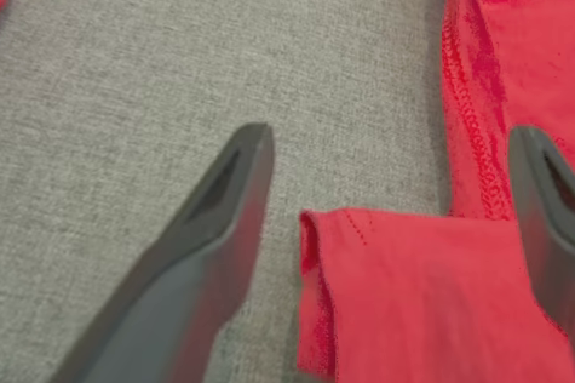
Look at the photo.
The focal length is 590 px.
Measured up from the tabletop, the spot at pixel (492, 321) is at 0.02 m.
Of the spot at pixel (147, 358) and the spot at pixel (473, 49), the spot at pixel (473, 49) is lower.
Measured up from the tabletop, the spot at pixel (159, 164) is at 0.00 m.
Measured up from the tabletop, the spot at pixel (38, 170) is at 0.00 m.
